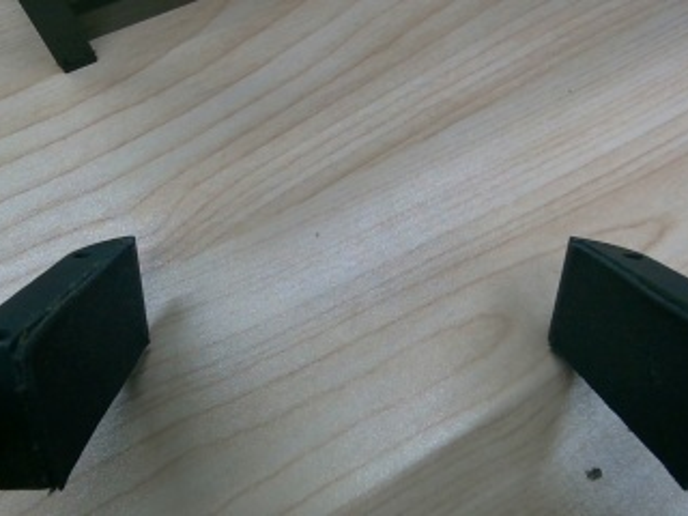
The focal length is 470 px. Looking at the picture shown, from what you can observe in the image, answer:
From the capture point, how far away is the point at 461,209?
4.49 inches

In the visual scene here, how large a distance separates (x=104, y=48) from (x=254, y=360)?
0.10 m

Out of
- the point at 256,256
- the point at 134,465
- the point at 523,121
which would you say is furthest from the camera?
the point at 523,121

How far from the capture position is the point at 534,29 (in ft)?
0.47

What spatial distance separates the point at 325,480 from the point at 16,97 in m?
0.12

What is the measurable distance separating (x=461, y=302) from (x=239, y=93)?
0.08 m

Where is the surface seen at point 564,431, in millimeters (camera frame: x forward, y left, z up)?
(94, -43, -34)

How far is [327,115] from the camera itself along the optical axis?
0.12 m

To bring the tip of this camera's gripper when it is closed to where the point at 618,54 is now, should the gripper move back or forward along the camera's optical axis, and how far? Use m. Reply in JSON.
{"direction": "forward", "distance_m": 0.028}

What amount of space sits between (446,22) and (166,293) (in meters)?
0.11

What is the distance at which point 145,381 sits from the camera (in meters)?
0.09

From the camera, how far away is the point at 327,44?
135 millimetres

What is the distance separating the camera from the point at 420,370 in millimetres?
97

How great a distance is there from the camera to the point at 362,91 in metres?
0.13

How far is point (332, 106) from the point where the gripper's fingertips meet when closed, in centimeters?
4.9

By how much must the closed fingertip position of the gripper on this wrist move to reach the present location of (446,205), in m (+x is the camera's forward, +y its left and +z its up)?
(0.001, -0.022, 0.019)

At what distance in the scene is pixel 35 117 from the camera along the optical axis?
0.12m

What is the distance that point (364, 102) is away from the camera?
12.6cm

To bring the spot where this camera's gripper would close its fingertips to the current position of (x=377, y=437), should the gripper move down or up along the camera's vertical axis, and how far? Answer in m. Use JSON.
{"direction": "down", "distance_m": 0.028}

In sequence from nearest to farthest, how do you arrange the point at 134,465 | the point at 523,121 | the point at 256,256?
the point at 134,465, the point at 256,256, the point at 523,121

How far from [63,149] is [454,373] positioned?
10.9 centimetres

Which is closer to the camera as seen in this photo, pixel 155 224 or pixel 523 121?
pixel 155 224

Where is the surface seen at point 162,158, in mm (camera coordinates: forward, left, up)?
(114, 46, 25)

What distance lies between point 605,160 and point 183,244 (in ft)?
0.35

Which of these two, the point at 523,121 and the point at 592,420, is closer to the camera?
the point at 592,420

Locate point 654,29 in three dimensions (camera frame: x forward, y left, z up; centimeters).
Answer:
(14.6, -9.3, 6.9)
